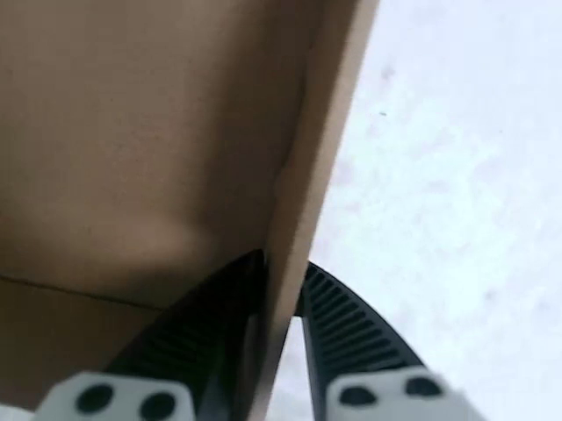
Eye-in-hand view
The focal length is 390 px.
Taking depth into account, pixel column 237, row 135 and pixel column 210, row 46 are 2.8 centimeters apart.
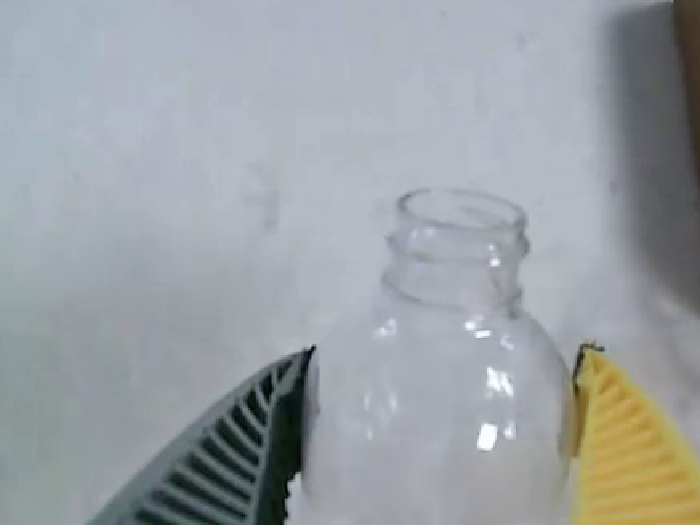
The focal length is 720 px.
Taking depth into account, pixel column 63, row 66 and pixel column 225, row 509 are 22.6 centimeters apart.
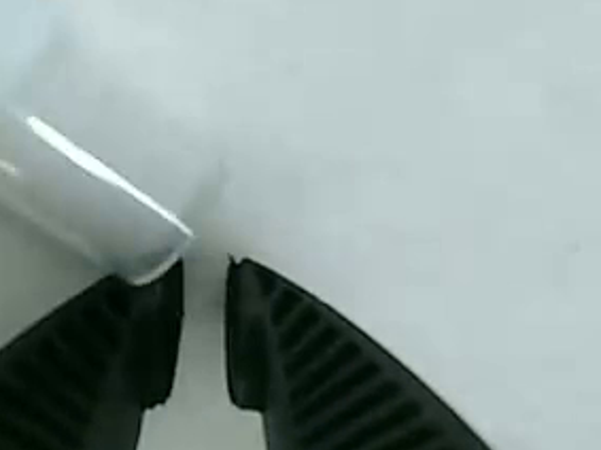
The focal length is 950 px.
Taking depth into account, pixel column 449, row 349 and pixel column 83, row 175 are 7.1 centimeters apart.
